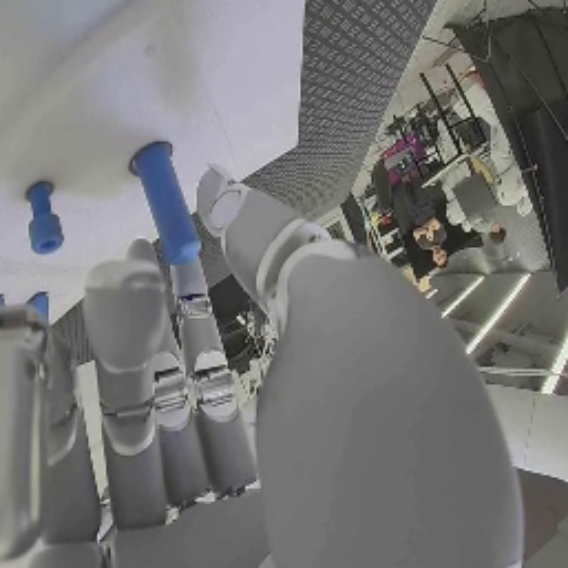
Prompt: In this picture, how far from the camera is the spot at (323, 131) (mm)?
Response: 240mm

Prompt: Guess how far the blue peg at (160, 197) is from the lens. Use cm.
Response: 11.5cm

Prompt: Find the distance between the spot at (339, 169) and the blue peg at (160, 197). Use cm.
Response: 28.8cm

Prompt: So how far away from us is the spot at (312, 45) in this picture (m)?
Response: 0.133m

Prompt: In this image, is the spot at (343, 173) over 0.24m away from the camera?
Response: yes

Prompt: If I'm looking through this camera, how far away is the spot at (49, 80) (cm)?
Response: 6.3cm

